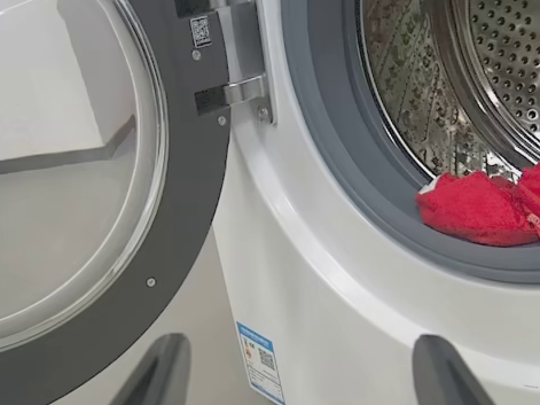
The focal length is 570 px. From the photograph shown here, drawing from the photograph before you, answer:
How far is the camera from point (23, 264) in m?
0.42

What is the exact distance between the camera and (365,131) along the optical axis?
1.642ft

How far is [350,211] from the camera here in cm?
48.6

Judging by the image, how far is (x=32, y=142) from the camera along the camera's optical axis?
1.339 ft

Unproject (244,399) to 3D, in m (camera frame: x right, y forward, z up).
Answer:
(-0.036, 0.735, -0.266)

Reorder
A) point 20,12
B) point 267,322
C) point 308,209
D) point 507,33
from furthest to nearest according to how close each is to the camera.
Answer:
point 507,33 → point 267,322 → point 308,209 → point 20,12

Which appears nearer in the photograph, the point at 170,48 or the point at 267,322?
the point at 170,48

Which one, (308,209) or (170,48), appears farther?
(308,209)

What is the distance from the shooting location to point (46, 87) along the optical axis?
405 mm

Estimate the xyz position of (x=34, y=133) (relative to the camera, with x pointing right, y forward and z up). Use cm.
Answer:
(-16.4, 40.8, 4.7)

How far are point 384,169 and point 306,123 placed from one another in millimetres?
76

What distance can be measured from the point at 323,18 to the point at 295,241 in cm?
18.7

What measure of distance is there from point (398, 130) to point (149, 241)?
244mm

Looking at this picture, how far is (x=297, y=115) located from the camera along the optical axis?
19.39 inches

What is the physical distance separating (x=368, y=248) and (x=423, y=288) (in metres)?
0.06

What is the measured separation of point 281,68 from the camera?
1.591ft

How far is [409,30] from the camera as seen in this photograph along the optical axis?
70.9cm

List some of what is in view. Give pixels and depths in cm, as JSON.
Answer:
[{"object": "drum", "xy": [535, 41], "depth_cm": 68.9}, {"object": "door hinge", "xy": [232, 31], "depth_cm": 47.8}]
